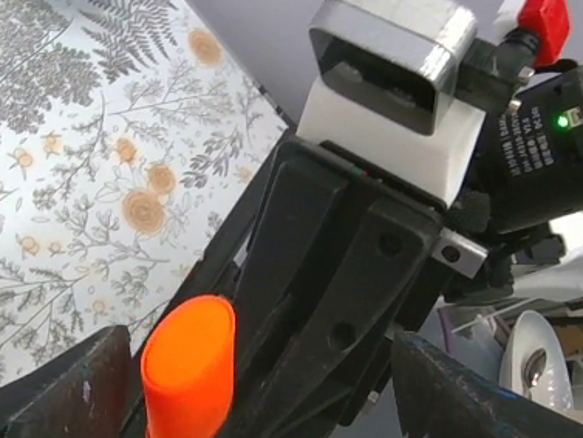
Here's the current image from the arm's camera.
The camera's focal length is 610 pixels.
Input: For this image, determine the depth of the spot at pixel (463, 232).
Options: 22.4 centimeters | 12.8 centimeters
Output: 22.4 centimeters
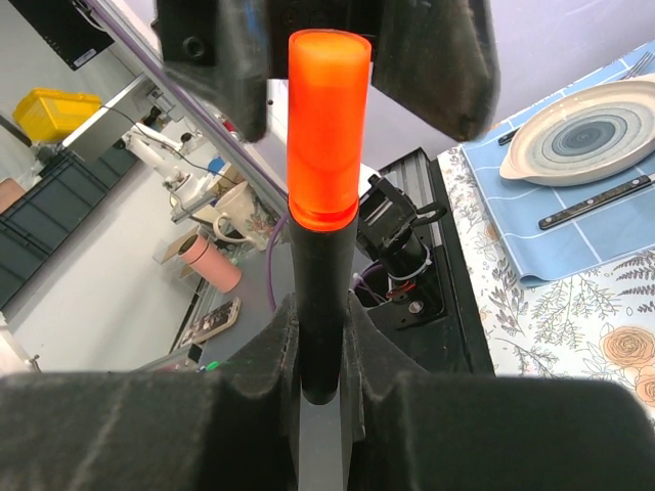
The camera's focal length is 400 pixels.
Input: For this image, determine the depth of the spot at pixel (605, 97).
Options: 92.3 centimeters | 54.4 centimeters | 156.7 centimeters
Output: 54.4 centimeters
